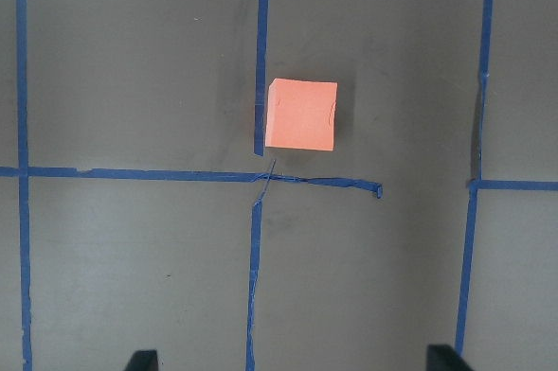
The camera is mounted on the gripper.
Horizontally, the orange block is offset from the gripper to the right.
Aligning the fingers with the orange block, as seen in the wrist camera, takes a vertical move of 10 cm up.
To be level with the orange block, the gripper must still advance 26 cm.
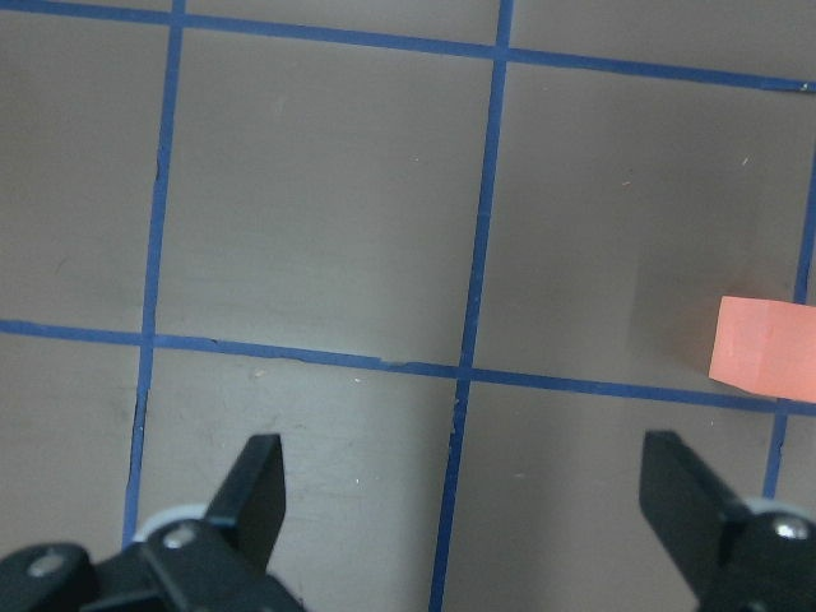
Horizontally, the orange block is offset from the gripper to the right.
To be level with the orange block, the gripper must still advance 23 cm.
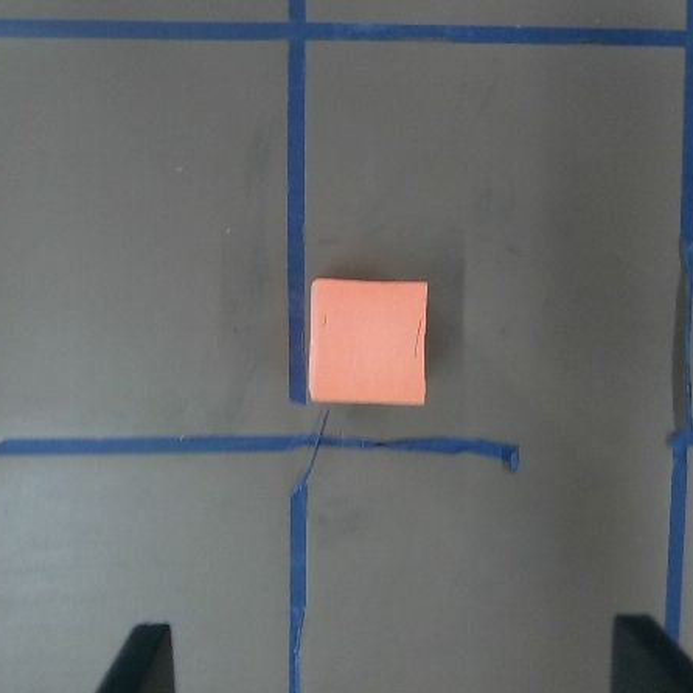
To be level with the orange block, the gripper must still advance 22 cm.
